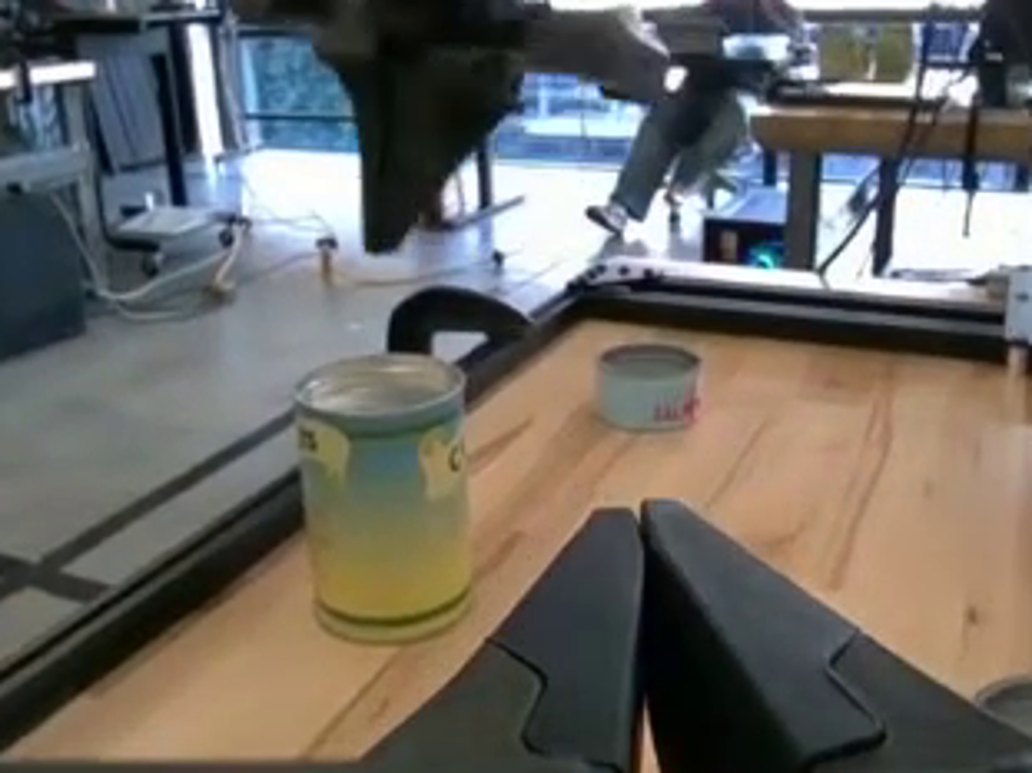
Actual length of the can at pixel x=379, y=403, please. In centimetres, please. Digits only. 11.4
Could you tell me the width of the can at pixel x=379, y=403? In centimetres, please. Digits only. 6.4
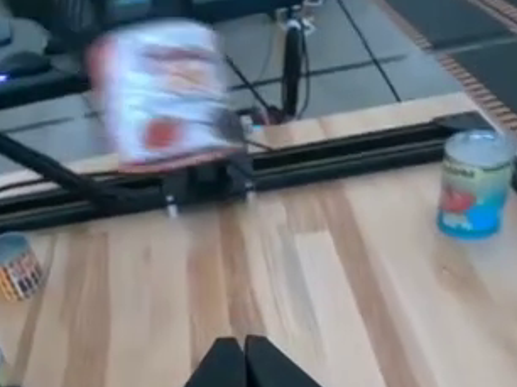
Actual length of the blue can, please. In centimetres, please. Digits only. 11.7
